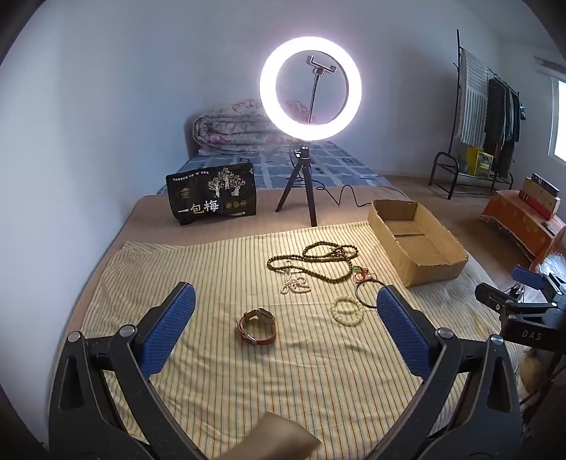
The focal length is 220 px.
Query: whats closer to the camera the brown leather watch or the black printed bag
Result: Looks like the brown leather watch.
Query: Is the black printed bag more than 2 inches in width? True or false?
Result: True
Query: Which would the camera see as farther away: the tripod or the striped cloth located at (x=345, y=382)?
Result: The tripod is deeper.
